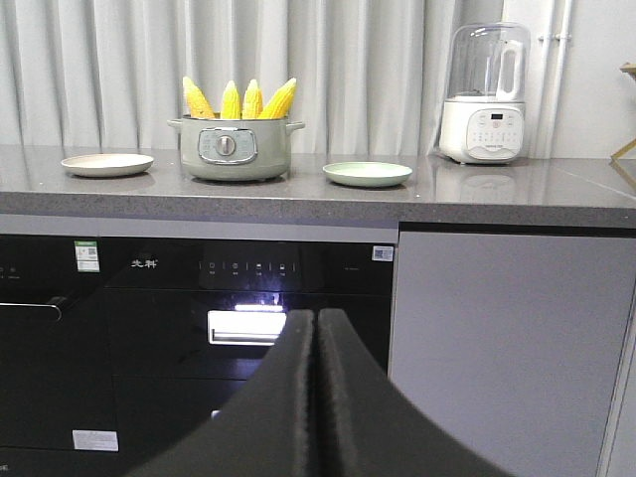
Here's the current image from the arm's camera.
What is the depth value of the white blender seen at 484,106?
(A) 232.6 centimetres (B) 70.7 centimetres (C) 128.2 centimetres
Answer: C
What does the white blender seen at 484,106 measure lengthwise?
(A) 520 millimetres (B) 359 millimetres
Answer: B
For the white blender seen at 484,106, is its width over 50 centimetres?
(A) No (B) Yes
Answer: A
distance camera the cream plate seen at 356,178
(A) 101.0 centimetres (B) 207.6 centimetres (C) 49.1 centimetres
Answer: A
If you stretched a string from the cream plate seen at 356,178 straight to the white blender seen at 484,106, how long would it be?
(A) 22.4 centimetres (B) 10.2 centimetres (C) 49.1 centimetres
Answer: C
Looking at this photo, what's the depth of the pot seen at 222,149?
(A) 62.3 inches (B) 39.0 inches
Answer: B
